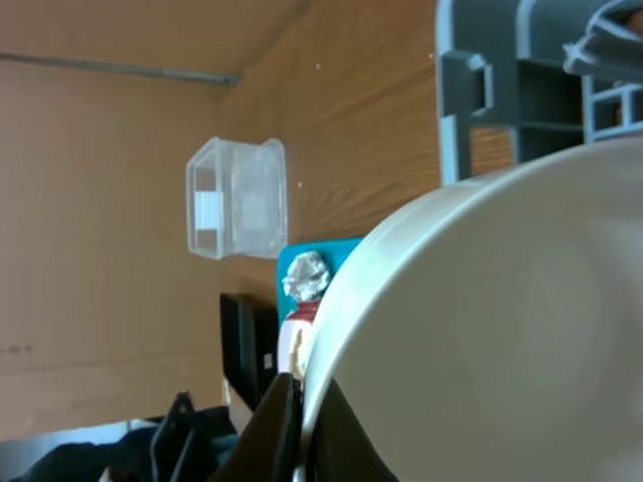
Query: What's the spatial distance between the surface at <289, 204> and the surface at <171, 230>?
1: 0.453 meters
2: 0.764 meters
Result: 1
Query: How much distance separates the camera from the surface at <22, 202>?
1: 1.560 meters
2: 2.825 meters
3: 0.476 meters
4: 0.861 meters
Result: 4
Query: The surface at <289, 204> and the surface at <615, 396>: which of them is farther from the lens?
1: the surface at <615, 396>
2: the surface at <289, 204>
Result: 2
Query: Of the surface at <4, 91> and the surface at <206, 85>, is the latter farther from the camera?
1: Yes
2: No
Result: 1
Query: Taking depth into account, what's the distance between the surface at <4, 91> and the surface at <615, 396>?
1: 1.802 meters
2: 0.631 meters
3: 3.047 meters
4: 1.066 meters
Result: 4
